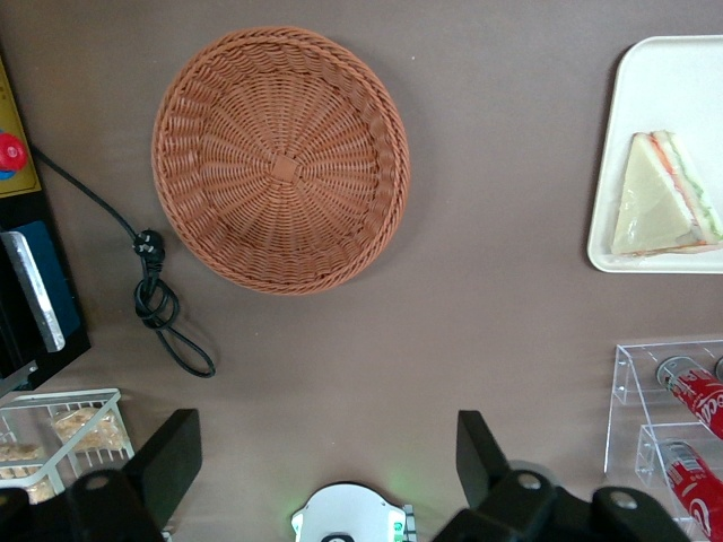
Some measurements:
Test item: indicate whether the round orange-brown wicker basket at x=280, y=158 is located left or right of the gripper. Answer in JSON.
Answer: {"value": "left"}
What up/down adjustment of the end effector, in its own frame, centers it on the round orange-brown wicker basket at x=280, y=158? Report lengths in cm. Answer in JSON. Count down as positive.
Answer: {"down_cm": -13.2}
Could you estimate how far the round orange-brown wicker basket at x=280, y=158 is from the camera? Report lengths in cm. Answer in JSON.
Answer: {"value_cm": 52.4}
